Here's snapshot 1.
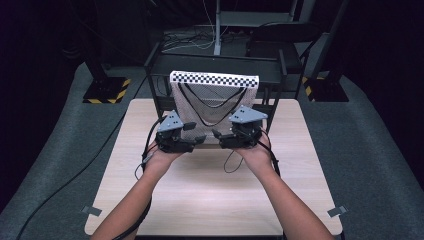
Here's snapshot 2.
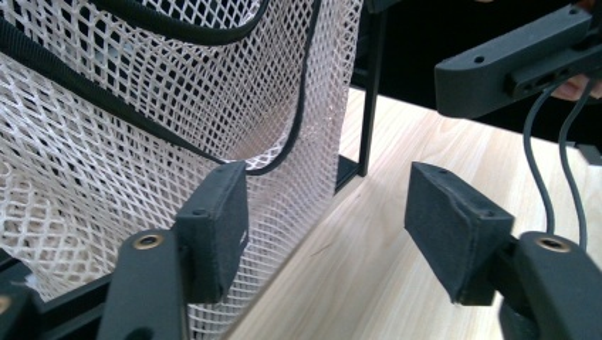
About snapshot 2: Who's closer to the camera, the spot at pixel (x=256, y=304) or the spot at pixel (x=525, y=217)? the spot at pixel (x=256, y=304)
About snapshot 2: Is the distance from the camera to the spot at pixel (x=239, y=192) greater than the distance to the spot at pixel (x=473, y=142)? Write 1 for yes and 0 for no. 0
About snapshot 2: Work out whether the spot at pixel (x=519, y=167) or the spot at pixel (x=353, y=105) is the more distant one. the spot at pixel (x=353, y=105)
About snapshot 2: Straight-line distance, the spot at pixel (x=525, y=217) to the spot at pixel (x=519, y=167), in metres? 0.094 m
